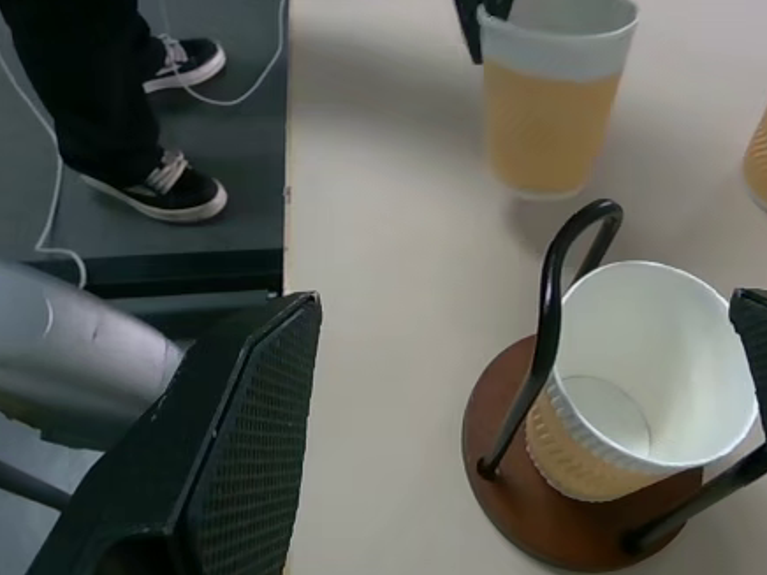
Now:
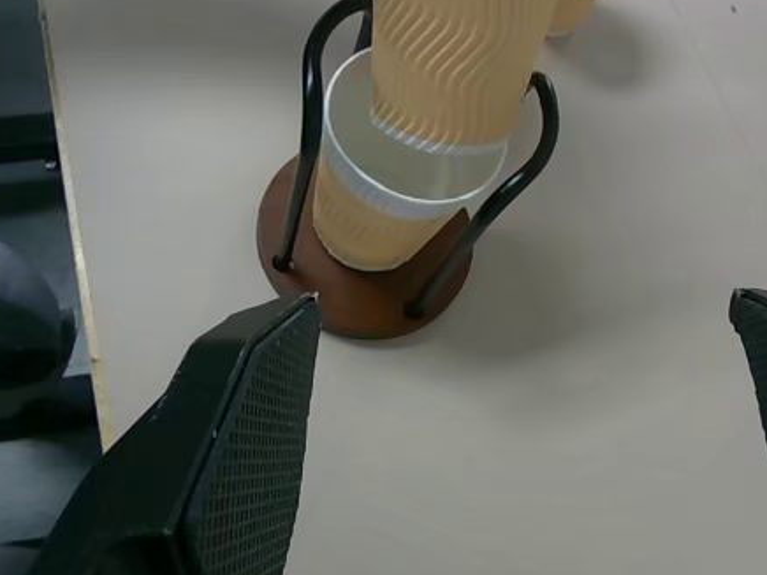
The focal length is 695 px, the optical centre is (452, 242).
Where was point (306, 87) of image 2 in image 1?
[544, 301]
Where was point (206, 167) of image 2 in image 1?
[418, 351]
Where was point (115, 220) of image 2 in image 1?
[324, 401]
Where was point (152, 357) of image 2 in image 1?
[341, 559]
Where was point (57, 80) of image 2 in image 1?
[291, 253]
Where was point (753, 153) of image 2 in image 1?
out of view
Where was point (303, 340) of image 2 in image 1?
on the gripper
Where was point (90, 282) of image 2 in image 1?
hidden
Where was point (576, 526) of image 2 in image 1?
out of view
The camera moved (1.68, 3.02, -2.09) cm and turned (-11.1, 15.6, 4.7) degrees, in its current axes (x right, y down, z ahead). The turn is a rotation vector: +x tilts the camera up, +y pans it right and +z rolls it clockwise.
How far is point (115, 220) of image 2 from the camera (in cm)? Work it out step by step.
In image 1: (324, 401)
Lens distortion: small
With the camera's turn undone = (324, 401) rotated by (11.1, -15.6, -4.7) degrees = (128, 290)
Parallax in y = 290 - 220 = 70 px
Pixels from centre = 290 - 242 = 48 px
Depth = (focal length × move down - pixels from centre × move ahead) / parallax = (695 × 3.02 - 48 × (-2.09)) / 70 = (2098.9 - (-100.32)) / 70 = 2199.22 / 70 = 31.4 cm
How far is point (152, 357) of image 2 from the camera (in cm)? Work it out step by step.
In image 1: (341, 559)
Lens distortion: small
With the camera's turn undone = (341, 559) rotated by (11.1, -15.6, -4.7) degrees = (170, 441)
Parallax in y = 441 - 357 = 84 px
Pixels from centre = 441 - 242 = 199 px
Depth = (focal length × move down - pixels from centre × move ahead) / parallax = (695 × 3.02 - 199 × (-2.09)) / 84 = (2098.9 - (-415.91)) / 84 = 2514.81 / 84 = 29.9 cm
